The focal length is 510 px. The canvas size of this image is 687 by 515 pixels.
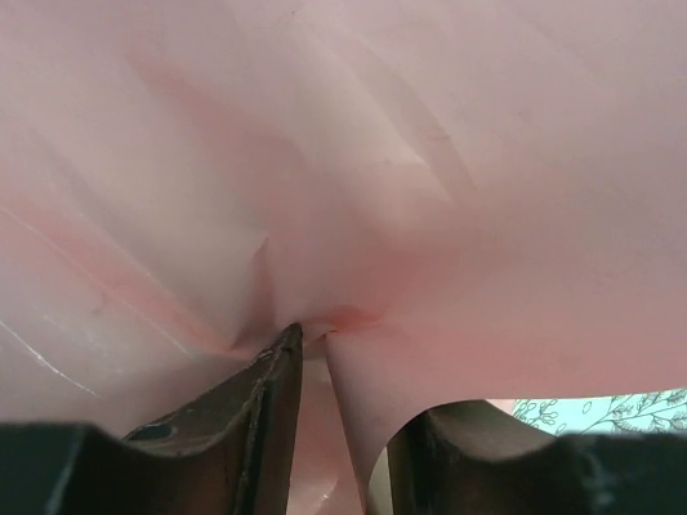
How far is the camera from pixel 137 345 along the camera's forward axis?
12.6 cm

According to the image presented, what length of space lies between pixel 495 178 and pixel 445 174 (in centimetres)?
1.5

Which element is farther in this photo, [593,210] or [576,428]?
[576,428]

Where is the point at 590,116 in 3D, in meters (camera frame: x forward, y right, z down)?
(0.138, 0.067, -0.038)

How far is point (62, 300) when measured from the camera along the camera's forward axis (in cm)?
11.9

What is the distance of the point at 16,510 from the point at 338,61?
10.9 centimetres

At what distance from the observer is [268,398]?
9.1cm

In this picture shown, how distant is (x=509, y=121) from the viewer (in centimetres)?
13.2

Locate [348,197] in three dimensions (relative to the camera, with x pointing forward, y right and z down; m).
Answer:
(0.121, 0.001, -0.014)

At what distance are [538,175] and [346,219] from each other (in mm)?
54

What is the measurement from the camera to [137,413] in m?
0.135

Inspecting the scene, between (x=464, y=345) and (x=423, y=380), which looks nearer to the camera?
(x=423, y=380)

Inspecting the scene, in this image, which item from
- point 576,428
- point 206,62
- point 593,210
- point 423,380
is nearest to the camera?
point 423,380

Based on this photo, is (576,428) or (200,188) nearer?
(200,188)

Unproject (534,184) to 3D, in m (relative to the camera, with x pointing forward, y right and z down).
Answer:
(0.135, 0.051, -0.019)

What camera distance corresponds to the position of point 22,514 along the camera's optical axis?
0.030 metres

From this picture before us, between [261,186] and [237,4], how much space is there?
0.039 meters

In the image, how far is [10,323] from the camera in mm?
119

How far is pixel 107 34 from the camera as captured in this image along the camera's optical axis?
11.5cm

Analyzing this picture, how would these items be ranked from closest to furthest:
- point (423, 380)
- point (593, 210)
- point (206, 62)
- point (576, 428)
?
1. point (423, 380)
2. point (206, 62)
3. point (593, 210)
4. point (576, 428)

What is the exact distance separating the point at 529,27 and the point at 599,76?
0.026m

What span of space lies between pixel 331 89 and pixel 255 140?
0.021 m

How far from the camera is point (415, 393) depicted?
92 millimetres
